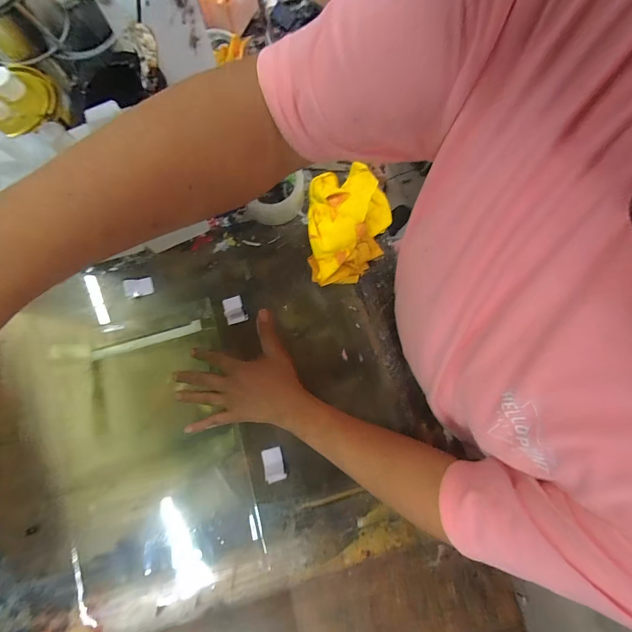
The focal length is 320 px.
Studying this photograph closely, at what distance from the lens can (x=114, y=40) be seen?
1.262ft

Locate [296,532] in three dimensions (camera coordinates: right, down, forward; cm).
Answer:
(-2.6, 29.4, 43.3)

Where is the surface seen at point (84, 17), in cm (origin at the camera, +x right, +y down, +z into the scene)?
(-30.6, -39.5, 42.1)

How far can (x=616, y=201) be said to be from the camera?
175mm

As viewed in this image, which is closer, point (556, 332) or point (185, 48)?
point (556, 332)

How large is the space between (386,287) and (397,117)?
28.7cm

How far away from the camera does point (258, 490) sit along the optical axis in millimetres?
442

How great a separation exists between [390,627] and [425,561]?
9.0 cm

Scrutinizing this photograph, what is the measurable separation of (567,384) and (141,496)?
0.518 meters

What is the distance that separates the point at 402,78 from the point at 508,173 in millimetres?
98

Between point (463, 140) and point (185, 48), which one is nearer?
point (463, 140)

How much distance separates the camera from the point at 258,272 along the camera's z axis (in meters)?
0.505

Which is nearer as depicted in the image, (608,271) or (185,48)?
(608,271)

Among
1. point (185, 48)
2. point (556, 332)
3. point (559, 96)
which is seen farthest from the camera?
point (185, 48)

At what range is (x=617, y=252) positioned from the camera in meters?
0.180

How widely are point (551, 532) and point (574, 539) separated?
18mm

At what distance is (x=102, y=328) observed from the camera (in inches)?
18.94

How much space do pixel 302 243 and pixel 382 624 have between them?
1.760 ft

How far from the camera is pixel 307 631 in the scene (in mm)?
415

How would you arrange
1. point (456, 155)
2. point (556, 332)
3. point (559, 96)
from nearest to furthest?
1. point (559, 96)
2. point (556, 332)
3. point (456, 155)

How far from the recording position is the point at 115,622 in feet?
1.356

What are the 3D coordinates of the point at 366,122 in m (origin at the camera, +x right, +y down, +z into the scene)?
(0.038, -0.145, 0.239)

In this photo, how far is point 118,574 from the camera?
16.74 inches
